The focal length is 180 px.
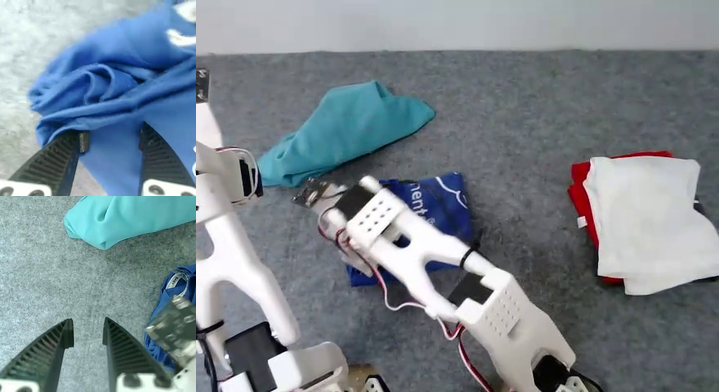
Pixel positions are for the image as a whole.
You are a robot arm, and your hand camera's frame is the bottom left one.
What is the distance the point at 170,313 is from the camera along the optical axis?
0.150 m

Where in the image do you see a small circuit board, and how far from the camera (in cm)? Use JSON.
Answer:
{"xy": [180, 326], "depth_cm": 14.2}

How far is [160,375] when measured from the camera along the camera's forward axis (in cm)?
8.2

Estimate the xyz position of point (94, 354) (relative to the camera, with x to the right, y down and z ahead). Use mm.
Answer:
(-5, 88, 271)

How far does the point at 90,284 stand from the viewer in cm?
26.6

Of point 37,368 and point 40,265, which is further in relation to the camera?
point 40,265

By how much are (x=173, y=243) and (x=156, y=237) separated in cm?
2.3

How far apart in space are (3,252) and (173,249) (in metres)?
0.242

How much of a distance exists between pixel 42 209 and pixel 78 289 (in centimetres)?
12.5

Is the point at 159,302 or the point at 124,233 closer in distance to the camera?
the point at 124,233

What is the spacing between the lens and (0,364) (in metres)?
0.273

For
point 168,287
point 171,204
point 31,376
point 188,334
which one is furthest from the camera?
point 168,287

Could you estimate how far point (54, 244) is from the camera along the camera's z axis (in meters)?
0.264

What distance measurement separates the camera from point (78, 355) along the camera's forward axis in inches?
10.69

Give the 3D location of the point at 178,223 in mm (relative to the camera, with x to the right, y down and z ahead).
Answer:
(101, -88, 241)

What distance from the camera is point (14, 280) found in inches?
10.48

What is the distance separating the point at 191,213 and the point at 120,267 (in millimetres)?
106

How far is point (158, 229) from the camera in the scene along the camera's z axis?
0.783 ft
